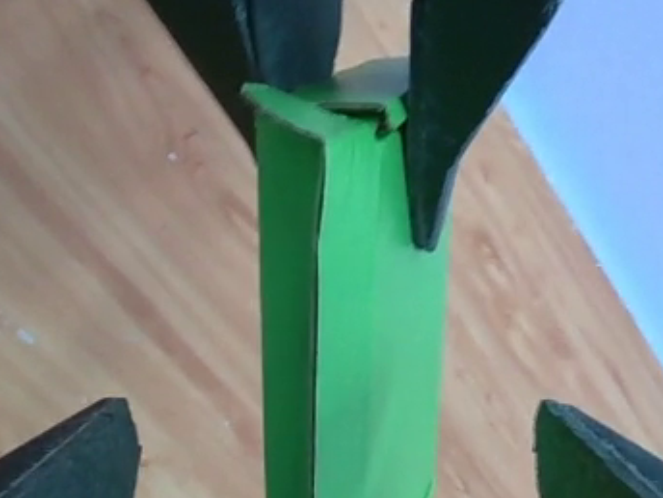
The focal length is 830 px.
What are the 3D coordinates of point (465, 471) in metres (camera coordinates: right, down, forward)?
(0.093, 0.155, 0.563)

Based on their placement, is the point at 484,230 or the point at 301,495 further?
the point at 484,230

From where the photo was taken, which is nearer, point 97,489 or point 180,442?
point 97,489

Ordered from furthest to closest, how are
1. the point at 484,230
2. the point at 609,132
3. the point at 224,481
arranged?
the point at 609,132, the point at 484,230, the point at 224,481

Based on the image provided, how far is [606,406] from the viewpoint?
2.455ft

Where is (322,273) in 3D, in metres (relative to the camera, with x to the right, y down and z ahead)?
(-0.001, 0.004, 0.138)

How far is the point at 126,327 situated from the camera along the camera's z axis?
1.316 feet

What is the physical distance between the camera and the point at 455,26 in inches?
5.37

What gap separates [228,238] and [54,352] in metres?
0.130

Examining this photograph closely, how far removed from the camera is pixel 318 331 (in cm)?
14.0

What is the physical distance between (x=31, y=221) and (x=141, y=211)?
0.206 feet

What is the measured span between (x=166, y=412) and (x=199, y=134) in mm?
162

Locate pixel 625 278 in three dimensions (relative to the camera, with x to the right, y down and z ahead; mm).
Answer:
(302, 32, 847)

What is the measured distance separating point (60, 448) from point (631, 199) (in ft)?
2.458

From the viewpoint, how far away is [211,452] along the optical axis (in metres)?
0.415

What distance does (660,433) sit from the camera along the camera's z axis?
32.09 inches

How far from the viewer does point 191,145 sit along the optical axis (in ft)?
1.536

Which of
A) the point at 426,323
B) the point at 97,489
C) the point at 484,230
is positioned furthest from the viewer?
the point at 484,230

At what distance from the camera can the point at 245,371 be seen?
0.448 metres

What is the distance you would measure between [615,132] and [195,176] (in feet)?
1.469

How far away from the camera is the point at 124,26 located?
0.460 m

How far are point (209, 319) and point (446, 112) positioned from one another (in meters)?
0.307

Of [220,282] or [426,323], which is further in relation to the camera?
[220,282]
